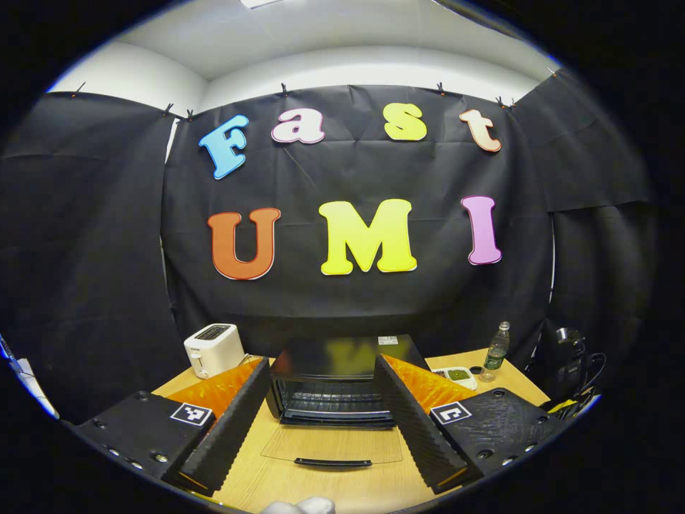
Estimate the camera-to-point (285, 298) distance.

75.2 cm

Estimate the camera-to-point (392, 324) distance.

73.6 cm

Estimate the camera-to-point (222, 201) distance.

79.4 cm

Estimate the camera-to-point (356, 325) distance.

73.5 cm

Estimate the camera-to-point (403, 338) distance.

51.8 cm

